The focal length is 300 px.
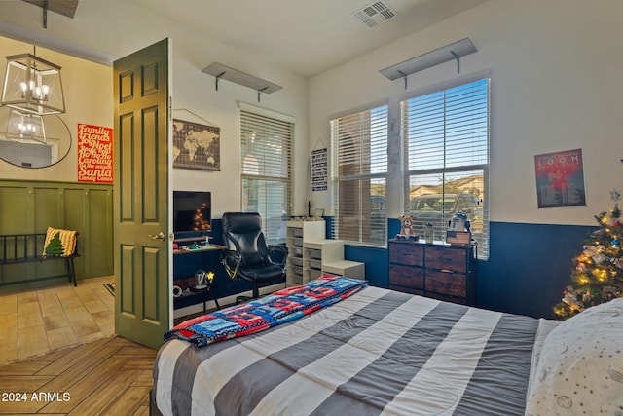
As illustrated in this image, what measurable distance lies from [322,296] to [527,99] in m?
2.69

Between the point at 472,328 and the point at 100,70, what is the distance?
619cm

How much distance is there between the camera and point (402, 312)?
170 cm

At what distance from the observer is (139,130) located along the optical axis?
2.69 meters

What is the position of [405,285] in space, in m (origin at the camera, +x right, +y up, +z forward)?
(0.99, -0.82, 3.16)

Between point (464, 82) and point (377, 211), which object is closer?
point (464, 82)

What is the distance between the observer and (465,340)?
53.2 inches

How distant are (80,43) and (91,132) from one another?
108 inches

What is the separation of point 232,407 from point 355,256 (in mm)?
3271

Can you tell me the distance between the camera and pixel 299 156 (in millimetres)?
4637

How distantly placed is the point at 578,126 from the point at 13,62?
6358 mm

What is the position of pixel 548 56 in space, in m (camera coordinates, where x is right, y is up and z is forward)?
(2.15, 1.37, 2.71)

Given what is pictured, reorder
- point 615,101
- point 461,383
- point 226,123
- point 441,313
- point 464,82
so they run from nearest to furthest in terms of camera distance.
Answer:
point 461,383, point 441,313, point 615,101, point 464,82, point 226,123

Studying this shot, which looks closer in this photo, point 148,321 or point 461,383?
point 461,383

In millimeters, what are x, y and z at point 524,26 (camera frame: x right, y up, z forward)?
(2016, 1716, 2838)

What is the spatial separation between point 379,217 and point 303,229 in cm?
103

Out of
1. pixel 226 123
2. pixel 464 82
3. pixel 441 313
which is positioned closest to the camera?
pixel 441 313

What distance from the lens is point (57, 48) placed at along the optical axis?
2.67m

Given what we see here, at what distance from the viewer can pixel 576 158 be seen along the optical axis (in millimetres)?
2570

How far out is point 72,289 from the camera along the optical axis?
168 inches

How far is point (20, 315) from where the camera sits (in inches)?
128

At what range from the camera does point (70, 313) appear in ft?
11.0

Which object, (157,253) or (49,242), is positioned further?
(49,242)
